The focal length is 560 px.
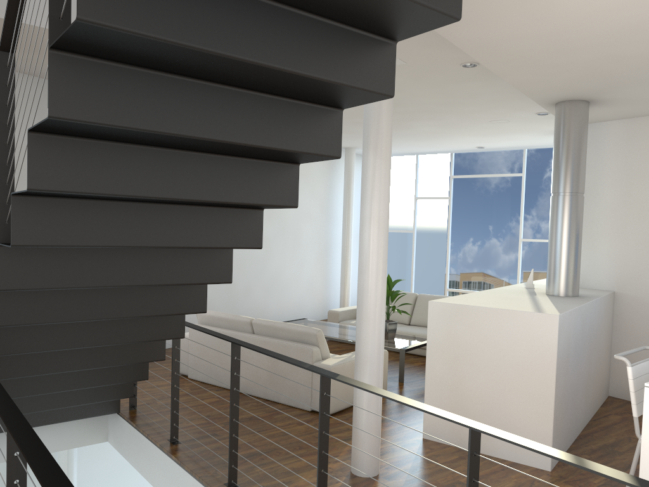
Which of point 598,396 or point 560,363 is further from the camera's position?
point 598,396

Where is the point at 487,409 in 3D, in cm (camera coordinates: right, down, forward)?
(93, 86, 320)

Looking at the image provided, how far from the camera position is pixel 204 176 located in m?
1.88

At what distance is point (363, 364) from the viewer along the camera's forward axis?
2.84m

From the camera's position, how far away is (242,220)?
226 cm

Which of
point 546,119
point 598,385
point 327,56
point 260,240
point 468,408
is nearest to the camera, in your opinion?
point 327,56

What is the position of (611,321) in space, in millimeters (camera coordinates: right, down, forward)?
(2267, 501, 4433)

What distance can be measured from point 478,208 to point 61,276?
6525 millimetres

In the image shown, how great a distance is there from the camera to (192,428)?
3463 millimetres

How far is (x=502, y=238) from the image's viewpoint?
7.59m

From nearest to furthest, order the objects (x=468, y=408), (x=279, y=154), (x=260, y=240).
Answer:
(x=279, y=154) → (x=260, y=240) → (x=468, y=408)

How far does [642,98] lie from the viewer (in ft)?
12.3

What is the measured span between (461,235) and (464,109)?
302cm

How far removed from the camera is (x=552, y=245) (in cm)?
396

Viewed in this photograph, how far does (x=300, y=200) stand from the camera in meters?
7.35

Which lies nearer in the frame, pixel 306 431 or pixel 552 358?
pixel 552 358

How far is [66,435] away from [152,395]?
615 mm

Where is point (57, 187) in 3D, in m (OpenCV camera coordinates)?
(-0.76, -0.20, 1.60)

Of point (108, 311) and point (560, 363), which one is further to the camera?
point (560, 363)

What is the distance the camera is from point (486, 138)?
6.66 metres

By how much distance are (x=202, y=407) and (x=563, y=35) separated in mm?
3118

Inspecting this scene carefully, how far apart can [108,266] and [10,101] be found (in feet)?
2.19

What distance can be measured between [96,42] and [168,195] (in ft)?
1.94
